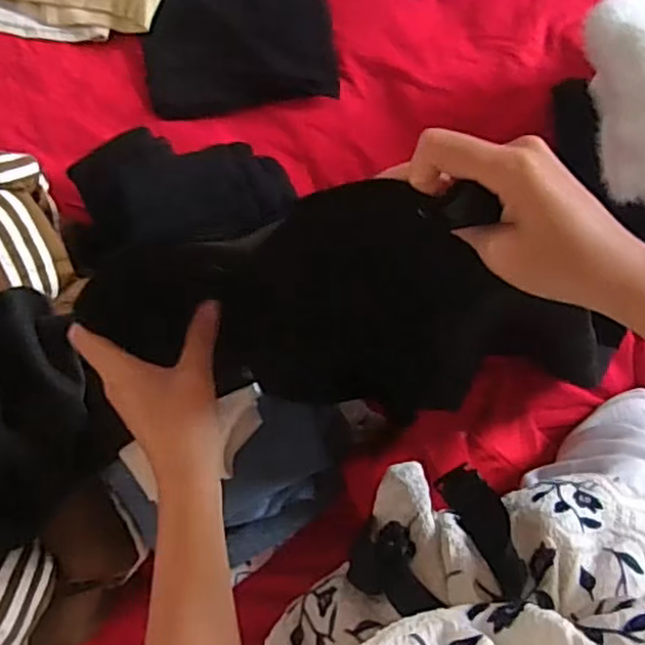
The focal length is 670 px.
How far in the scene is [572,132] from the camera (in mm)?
836

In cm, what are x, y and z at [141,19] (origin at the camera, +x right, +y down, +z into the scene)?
(-23.8, -41.4, 94.3)

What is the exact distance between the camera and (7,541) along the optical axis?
596 mm

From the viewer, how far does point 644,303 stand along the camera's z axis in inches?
10.83

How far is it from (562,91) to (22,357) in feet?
2.39

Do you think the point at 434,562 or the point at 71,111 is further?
the point at 71,111

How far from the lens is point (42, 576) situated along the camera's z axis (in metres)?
0.62

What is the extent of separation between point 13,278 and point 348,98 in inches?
19.56

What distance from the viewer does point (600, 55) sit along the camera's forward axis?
77.0cm

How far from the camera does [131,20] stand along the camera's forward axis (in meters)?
0.95

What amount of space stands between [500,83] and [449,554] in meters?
0.70

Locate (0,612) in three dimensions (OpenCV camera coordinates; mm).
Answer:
(-252, 233, 573)

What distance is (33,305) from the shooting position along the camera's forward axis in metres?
0.60

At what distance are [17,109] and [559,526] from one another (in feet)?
2.84

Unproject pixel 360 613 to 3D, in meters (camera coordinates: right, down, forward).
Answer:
(0.028, 0.190, 0.436)

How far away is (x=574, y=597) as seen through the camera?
0.36 m

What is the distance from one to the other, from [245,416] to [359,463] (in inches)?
6.05

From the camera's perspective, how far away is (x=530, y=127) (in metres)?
0.86

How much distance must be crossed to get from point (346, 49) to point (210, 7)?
19.1 cm
